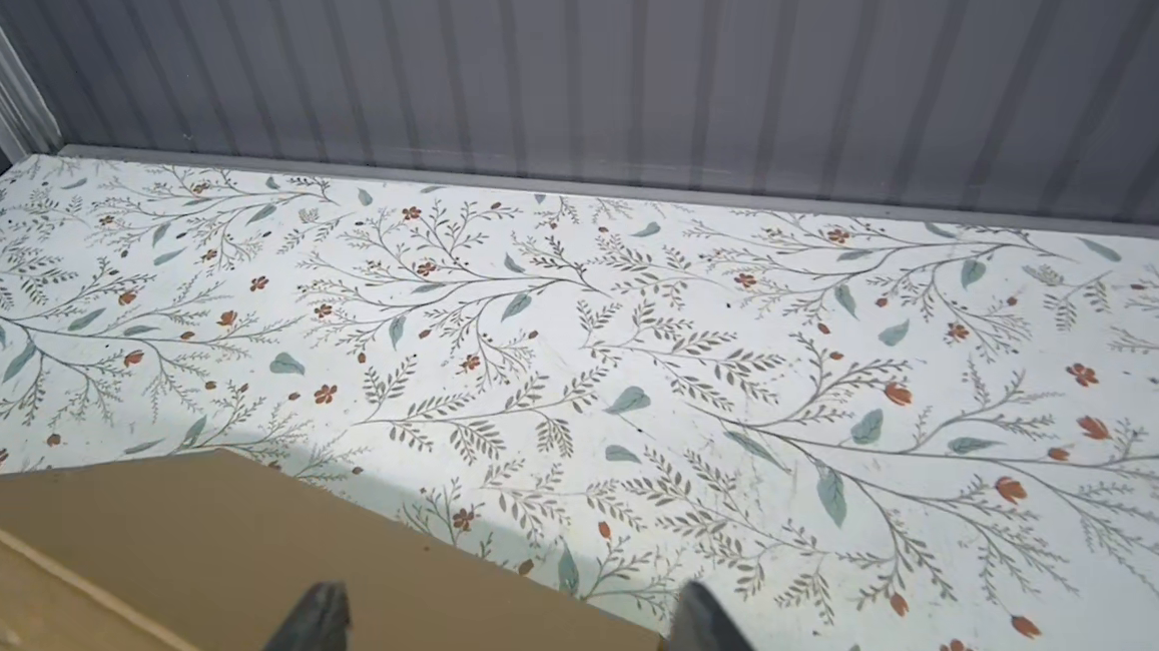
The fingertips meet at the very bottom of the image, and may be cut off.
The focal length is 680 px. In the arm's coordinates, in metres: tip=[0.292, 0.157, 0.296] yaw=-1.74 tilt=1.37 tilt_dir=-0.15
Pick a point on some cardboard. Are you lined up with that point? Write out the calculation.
Cardboard: at (78, 601)
Spot straight below the gripper: below the picture
Error right in the picture: about -0.140 m
Error up in the picture: about 0.056 m
Picture right, in the arm's axes = (cos(yaw), sin(yaw)) = (cos(-1.74), sin(-1.74)) = (-0.168, -0.986)
Picture up, in the arm's axes = (-sin(yaw), cos(yaw)) = (0.986, -0.168)
Move = error right * picture right + error up * picture up = -0.140 * (-0.168, -0.986) + 0.056 * (0.986, -0.168) = (0.079, 0.129) m
Target = tip + move = (0.292, 0.157) + (0.079, 0.129) = (0.371, 0.286) m
Distance to move = sqrt(0.079^2 + 0.129^2) = 0.151 m
Lined up (within 0.02 m)? 0.151 >= 0.02, so no
